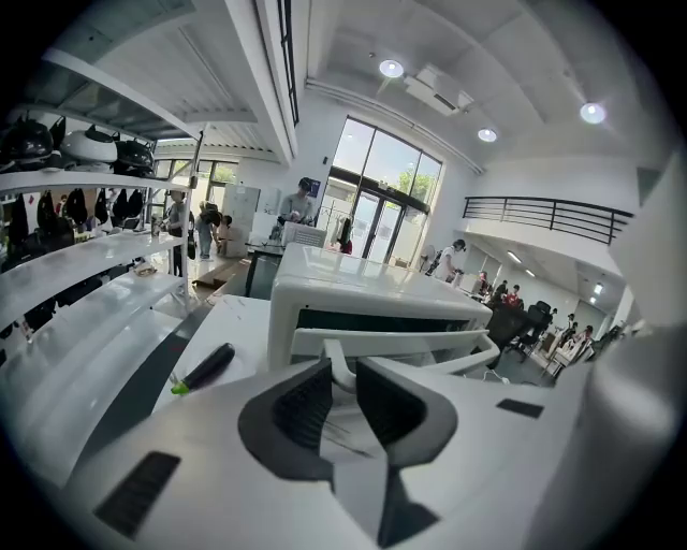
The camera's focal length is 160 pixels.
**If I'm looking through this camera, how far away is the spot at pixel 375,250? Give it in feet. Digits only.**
17.0

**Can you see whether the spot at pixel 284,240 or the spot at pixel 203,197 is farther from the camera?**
spot at pixel 203,197

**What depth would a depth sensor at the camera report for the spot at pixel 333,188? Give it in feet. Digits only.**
14.1

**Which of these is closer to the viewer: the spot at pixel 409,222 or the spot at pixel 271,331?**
spot at pixel 271,331

